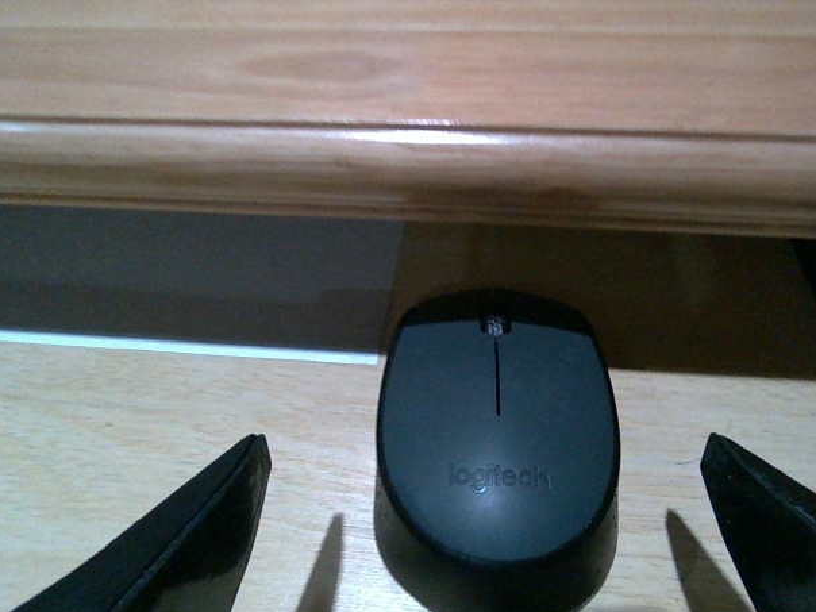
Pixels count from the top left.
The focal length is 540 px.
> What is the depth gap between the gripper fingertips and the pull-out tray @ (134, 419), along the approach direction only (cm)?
5.0 centimetres.
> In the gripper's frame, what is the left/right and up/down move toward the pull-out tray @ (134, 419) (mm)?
Left 97 millimetres; down 34 millimetres.
